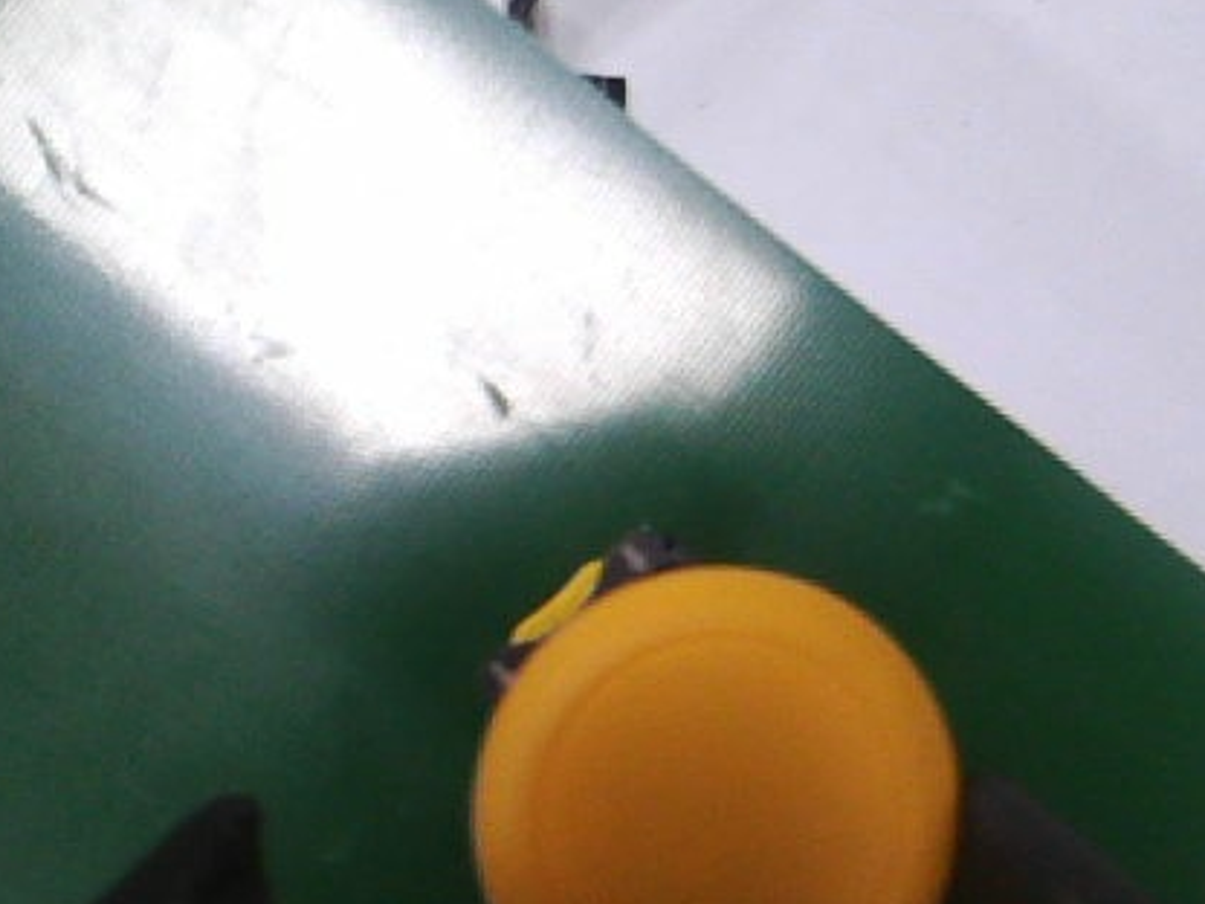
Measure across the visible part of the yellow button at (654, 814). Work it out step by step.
True size: about 3.7 cm
Edges: (473, 814), (957, 814)
Size in the image = 957 - 473 = 484 px
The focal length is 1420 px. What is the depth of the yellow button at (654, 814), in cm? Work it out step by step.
Distance = focal length * true size / size in the image = 1420 * 3.7 / 484 = 10.9 cm
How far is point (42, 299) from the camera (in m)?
0.182
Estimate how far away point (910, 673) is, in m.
0.113
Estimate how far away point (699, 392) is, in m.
0.185
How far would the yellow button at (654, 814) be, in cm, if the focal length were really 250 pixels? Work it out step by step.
Distance = focal length * true size / size in the image = 250 * 3.7 / 484 = 1.9 cm
